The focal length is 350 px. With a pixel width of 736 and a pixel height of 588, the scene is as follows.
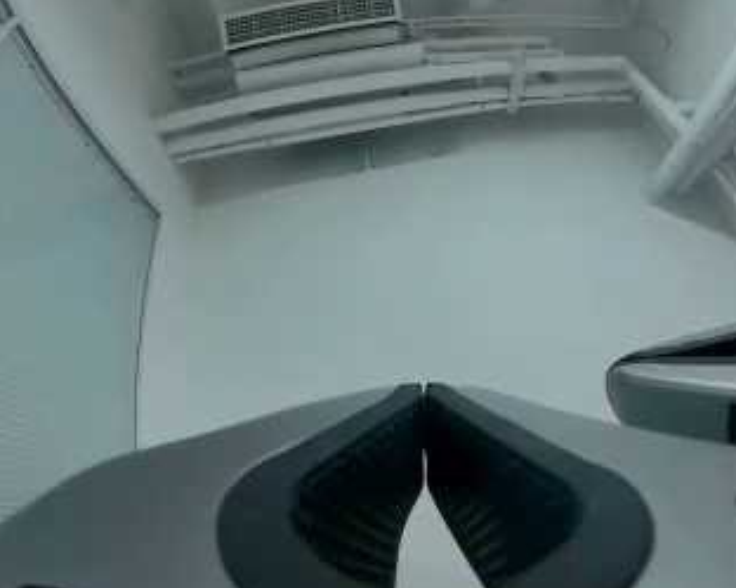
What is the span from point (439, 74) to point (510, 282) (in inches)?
44.09

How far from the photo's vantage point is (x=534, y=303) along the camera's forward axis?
4.913 ft

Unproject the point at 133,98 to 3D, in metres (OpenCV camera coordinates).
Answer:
(-1.214, -0.904, 1.464)

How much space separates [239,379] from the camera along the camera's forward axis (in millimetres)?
1580

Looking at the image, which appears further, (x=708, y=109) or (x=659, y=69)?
(x=659, y=69)

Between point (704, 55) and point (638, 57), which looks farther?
point (638, 57)

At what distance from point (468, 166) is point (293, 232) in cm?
101.4

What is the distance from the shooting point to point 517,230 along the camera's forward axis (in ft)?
5.347

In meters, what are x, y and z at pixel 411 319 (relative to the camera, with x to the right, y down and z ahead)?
(0.188, 0.116, 1.567)

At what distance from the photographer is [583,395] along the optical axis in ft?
4.372

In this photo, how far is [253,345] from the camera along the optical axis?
1.628m

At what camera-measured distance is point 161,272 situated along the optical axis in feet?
5.341

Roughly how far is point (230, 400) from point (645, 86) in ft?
8.603

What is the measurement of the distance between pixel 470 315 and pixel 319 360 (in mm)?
677

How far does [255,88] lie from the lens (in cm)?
164.1

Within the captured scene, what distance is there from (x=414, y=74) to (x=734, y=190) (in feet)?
5.884

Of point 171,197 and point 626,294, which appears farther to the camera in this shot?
point 171,197

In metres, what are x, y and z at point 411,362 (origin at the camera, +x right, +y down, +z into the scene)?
(0.178, 0.289, 1.506)

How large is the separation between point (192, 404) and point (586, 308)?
1789 mm

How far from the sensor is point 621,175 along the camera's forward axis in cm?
163.2

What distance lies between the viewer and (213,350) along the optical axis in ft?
5.395
